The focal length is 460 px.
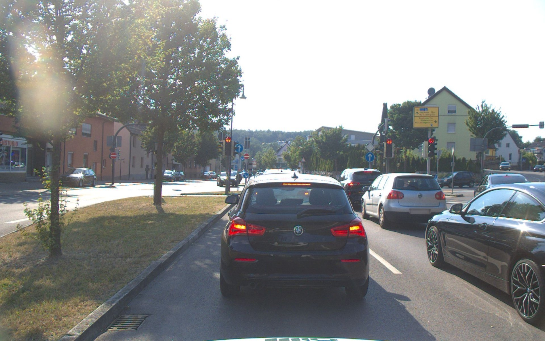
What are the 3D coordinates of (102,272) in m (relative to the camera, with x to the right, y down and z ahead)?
(-2.32, 1.33, 6.08)

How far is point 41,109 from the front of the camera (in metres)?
6.82

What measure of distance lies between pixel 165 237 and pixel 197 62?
711cm

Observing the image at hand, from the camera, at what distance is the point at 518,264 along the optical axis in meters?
5.11

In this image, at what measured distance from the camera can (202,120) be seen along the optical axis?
16.5m

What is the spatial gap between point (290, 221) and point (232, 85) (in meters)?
13.1

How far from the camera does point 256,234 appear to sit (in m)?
4.89

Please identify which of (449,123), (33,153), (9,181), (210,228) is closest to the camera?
(210,228)

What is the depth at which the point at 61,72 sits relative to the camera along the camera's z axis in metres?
6.80

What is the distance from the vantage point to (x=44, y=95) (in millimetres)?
5955

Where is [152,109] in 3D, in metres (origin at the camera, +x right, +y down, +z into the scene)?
(-4.37, -1.95, 16.12)

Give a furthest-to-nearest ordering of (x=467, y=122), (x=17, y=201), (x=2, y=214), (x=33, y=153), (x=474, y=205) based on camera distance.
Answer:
1. (x=467, y=122)
2. (x=33, y=153)
3. (x=17, y=201)
4. (x=2, y=214)
5. (x=474, y=205)

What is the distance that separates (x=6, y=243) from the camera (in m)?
8.51

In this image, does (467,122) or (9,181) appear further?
(467,122)

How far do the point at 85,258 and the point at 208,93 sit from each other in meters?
10.6

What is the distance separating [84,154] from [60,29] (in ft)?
150

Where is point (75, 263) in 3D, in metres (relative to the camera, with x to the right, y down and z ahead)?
(-2.87, 1.30, 6.51)

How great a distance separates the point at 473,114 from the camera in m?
58.5

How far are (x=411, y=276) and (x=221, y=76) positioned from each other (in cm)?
1176

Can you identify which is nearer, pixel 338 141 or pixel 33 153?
pixel 33 153

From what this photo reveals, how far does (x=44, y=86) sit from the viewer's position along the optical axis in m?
6.08

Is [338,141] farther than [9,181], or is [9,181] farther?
[338,141]

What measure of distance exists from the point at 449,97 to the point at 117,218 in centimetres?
6511
